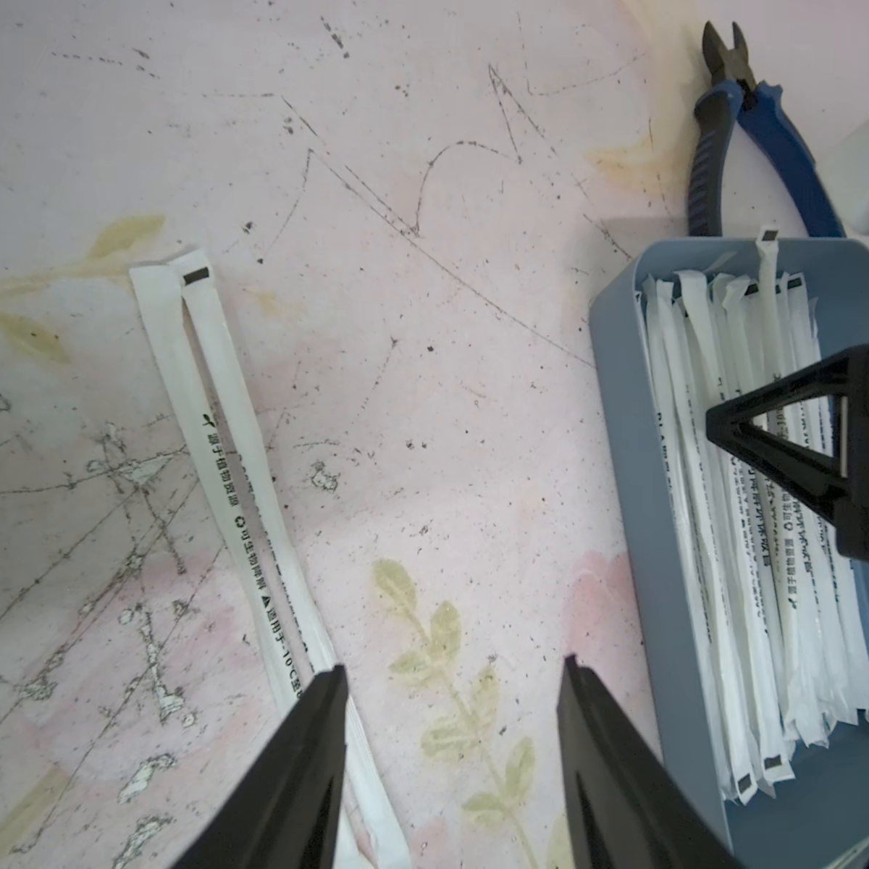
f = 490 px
**Could you tell me the side and height adjustment to line the gripper up with the storage box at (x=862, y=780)?
[a] 20.8 centimeters to the right, 17.6 centimeters down [b] 20.8 centimeters to the left, 17.6 centimeters up [c] 20.8 centimeters to the right, 17.6 centimeters up [d] 20.8 centimeters to the left, 17.6 centimeters down**
[a] 20.8 centimeters to the right, 17.6 centimeters down

**3.5 centimeters forward along the gripper axis — would that still leave it short of the storage box?
[a] No [b] Yes**
[b] Yes

